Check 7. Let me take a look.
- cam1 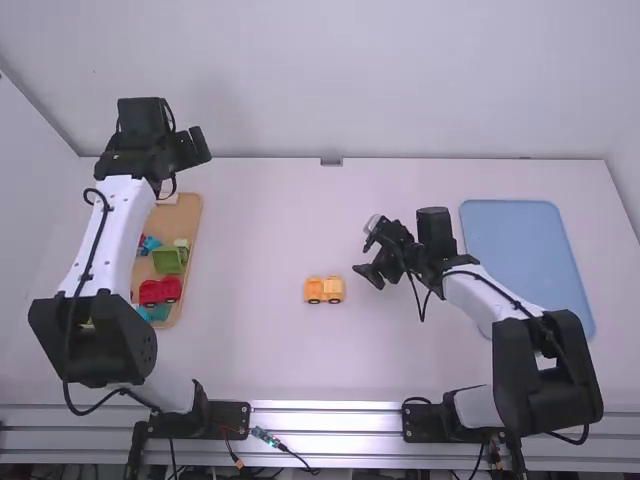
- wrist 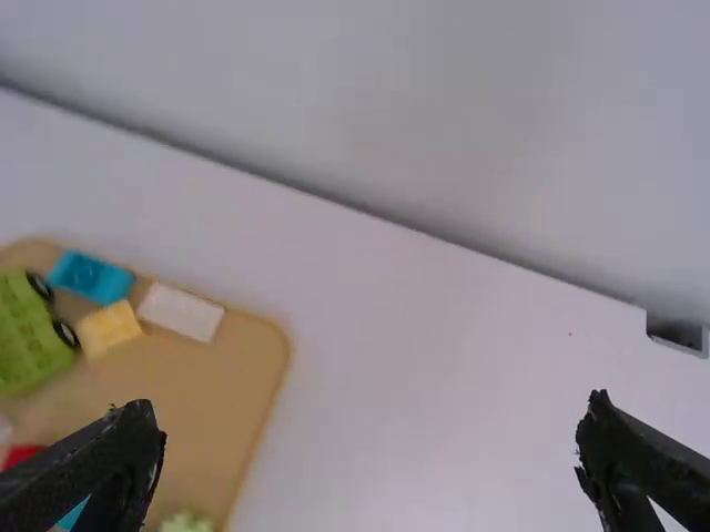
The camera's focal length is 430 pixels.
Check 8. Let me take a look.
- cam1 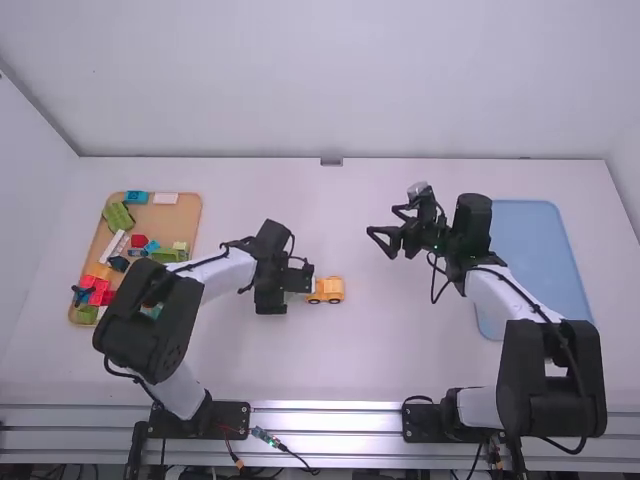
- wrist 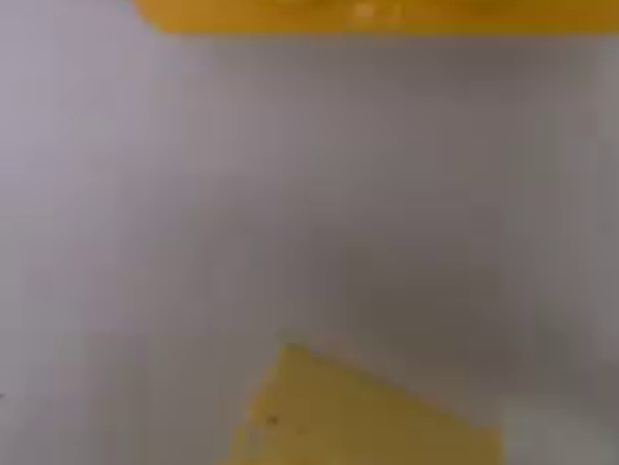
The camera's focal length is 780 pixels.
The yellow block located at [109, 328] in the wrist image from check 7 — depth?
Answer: The depth is 0.340 meters.
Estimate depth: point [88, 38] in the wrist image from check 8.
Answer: Maybe 0.099 meters.
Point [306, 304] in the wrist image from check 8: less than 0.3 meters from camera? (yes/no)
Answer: Yes.
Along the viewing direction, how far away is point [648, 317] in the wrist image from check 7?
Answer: The camera is 0.474 meters from point [648, 317] in the wrist image from check 7.
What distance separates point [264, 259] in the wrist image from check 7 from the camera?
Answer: 0.404 meters from the camera.
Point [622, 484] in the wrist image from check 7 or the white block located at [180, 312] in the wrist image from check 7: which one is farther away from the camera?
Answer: The white block located at [180, 312] in the wrist image from check 7 is further.
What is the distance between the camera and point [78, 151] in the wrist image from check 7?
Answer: I'd say 0.419 meters.
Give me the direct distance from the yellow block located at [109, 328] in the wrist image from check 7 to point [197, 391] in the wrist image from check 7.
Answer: ~0.086 meters
